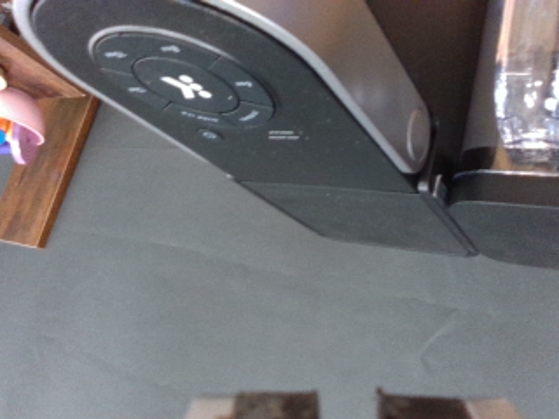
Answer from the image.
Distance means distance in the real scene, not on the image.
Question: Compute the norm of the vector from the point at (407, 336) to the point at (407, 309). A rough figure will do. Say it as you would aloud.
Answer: Two centimetres.

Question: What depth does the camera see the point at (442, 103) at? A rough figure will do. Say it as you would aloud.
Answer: Twenty-five centimetres.

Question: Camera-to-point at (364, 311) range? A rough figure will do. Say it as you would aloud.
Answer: Forty-eight centimetres.

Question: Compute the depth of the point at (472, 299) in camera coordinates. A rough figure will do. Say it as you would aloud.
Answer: Forty-three centimetres.

